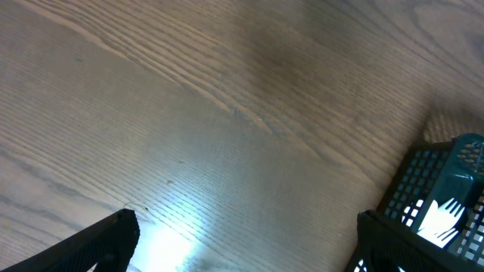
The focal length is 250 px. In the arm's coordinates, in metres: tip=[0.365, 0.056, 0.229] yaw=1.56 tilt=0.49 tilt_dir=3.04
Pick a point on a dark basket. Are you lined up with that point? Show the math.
Dark basket: pixel (439, 174)
Going straight down, the gripper lands at: (234, 166)
Error right in the picture: about 0.220 m
Error up in the picture: about 0.000 m
Picture right, in the arm's axes = (cos(yaw), sin(yaw)) = (cos(1.56), sin(1.56)) = (0.011, 1.000)
Picture up, in the arm's axes = (-sin(yaw), cos(yaw)) = (-1.000, 0.011)
Move = error right * picture right + error up * picture up = 0.220 * (0.011, 1.000) + 0.000 * (-1.000, 0.011) = (0.002, 0.220) m
Target = tip + move = (0.365, 0.056) + (0.002, 0.220) = (0.367, 0.276) m
Length of the move = sqrt(0.002^2 + 0.220^2) = 0.220 m
Lined up (within 0.02 m)? 0.220 >= 0.02, so no
